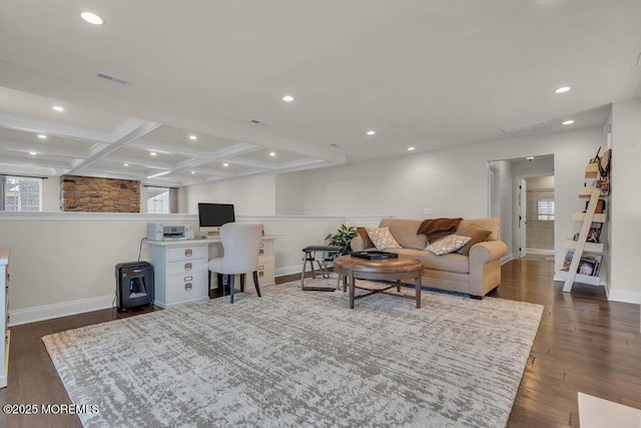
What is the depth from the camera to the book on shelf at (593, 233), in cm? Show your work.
Edges: (596, 222), (592, 242)
Actual size across the line of sight ≈ 29.7 cm
Size in the image = sqrt((596 - 592)^2 + (242 - 222)^2) = 20 px
Focal length ≈ 300 px
Distance = focal length * actual size / size in the image = 300 * 29.7 / 20 = 445.5 cm
